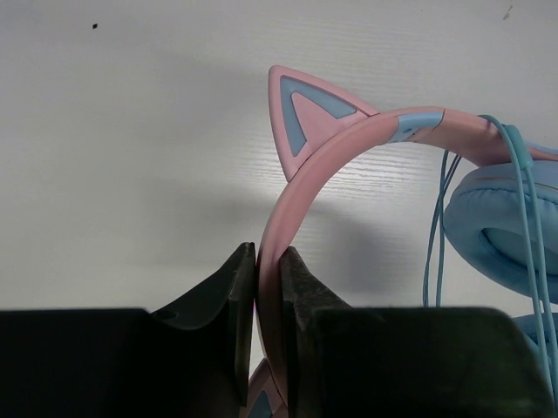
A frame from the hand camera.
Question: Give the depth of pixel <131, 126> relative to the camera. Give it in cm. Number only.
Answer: 26.4

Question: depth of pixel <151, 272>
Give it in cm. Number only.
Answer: 25.8

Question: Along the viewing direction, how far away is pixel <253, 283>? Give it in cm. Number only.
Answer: 13.0

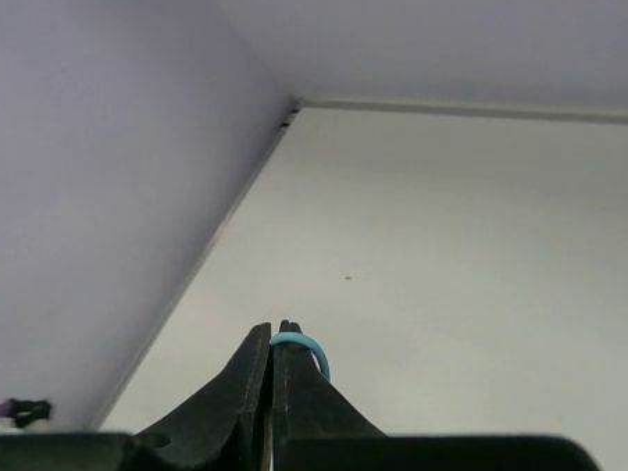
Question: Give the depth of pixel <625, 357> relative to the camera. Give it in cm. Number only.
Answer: 45.0

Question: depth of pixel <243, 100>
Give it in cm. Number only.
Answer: 90.8

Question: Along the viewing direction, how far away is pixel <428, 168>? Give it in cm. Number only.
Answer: 68.7

